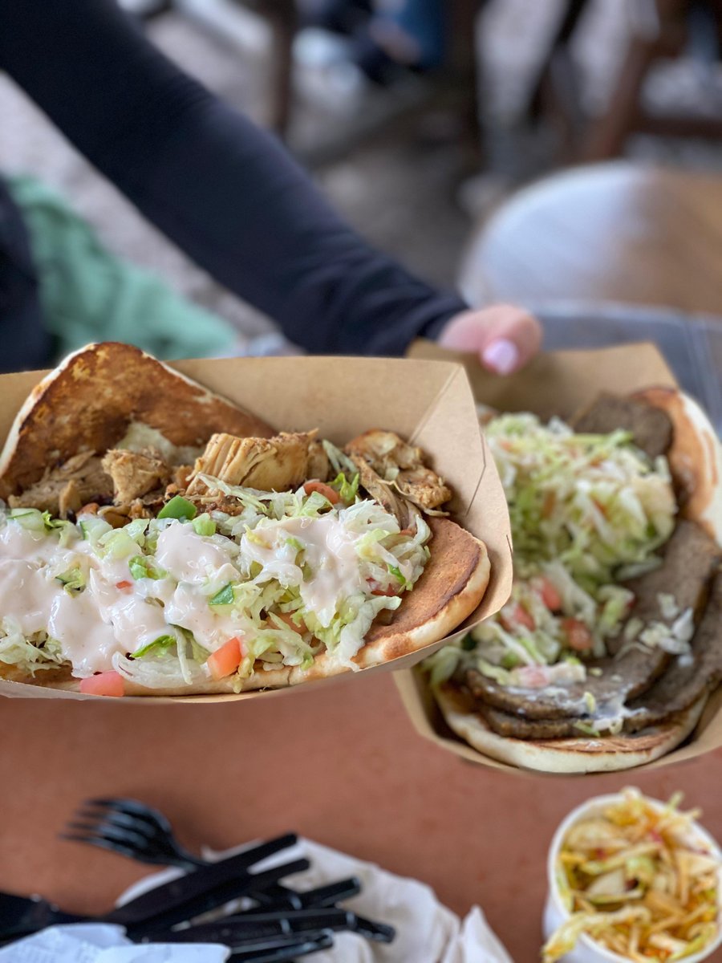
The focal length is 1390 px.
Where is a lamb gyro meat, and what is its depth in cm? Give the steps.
Location: (629, 420)
Edges: (579, 412), (672, 433)
Size in pixels = √((672 − 579)² + (433 − 412)²) = 95 px
True size ≈ 4.2 cm
Depth = focal length × true size ÷ size in pixels = 1390 × 4.2 ÷ 95 = 61.5 cm
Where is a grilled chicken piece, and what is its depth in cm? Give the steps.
Location: (256, 461)
Edges: (193, 469), (326, 463)
Size in pixels = √((326 − 193)² + (469 − 463)²) = 133 px
True size ≈ 4.6 cm
Depth = focal length × true size ÷ size in pixels = 1390 × 4.6 ÷ 133 = 48.1 cm
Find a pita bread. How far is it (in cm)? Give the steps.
Location: (406, 622)
Edges: (129, 694), (487, 567)
Size in pixels = √((487 − 129)² + (694 − 567)²) = 380 px
True size ≈ 12.4 cm
Depth = focal length × true size ÷ size in pixels = 1390 × 12.4 ÷ 380 = 45.4 cm
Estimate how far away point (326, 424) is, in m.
0.528
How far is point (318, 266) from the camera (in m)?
0.666
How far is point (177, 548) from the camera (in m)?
0.451
